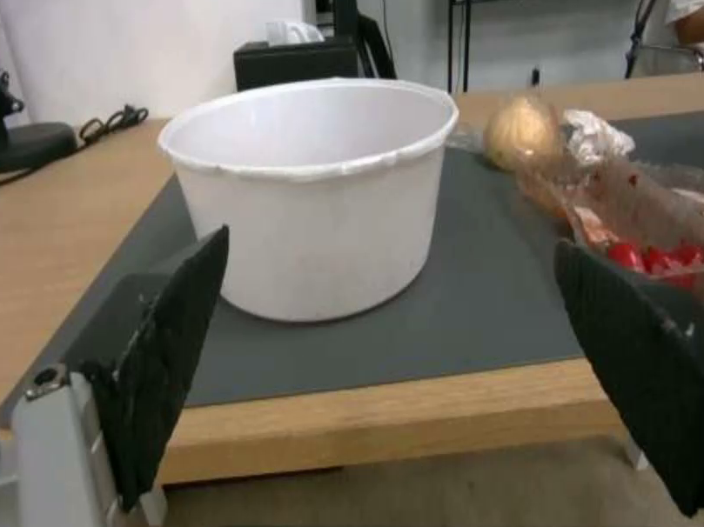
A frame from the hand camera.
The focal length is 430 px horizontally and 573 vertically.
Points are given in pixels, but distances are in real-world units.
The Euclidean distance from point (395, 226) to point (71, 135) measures 612 mm.
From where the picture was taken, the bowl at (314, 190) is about 239 mm away.
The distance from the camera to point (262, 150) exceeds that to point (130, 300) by 319 mm.
